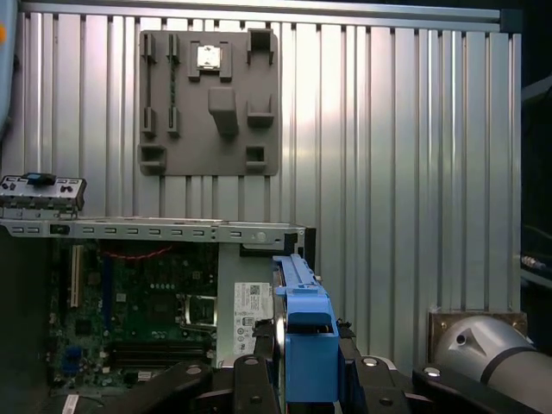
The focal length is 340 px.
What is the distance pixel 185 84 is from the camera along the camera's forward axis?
0.507m

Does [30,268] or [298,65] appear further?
[298,65]

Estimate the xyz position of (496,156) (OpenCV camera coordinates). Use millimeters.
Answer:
(358, -89, 549)

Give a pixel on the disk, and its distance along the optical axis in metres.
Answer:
(306, 345), 0.131 metres

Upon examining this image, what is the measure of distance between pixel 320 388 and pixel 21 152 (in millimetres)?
563

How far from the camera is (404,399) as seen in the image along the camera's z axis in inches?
3.57

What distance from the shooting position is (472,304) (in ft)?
1.785

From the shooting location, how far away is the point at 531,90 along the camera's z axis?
1180 millimetres

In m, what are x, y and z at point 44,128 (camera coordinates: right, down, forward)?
(-0.345, -0.124, 0.503)

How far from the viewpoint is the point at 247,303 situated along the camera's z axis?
36.4cm

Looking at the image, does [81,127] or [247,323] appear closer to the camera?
[247,323]

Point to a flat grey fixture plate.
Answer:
(207, 103)

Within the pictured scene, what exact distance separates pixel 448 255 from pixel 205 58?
482 mm

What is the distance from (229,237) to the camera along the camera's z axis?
0.348 meters

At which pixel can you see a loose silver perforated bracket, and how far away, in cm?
(42, 191), 37.5 cm

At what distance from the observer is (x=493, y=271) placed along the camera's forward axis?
547 mm

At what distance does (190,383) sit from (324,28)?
0.558 meters

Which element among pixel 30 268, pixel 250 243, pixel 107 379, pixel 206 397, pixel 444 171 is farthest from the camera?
pixel 444 171

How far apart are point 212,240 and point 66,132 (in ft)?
1.077

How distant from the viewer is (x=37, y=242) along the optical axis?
0.450 metres
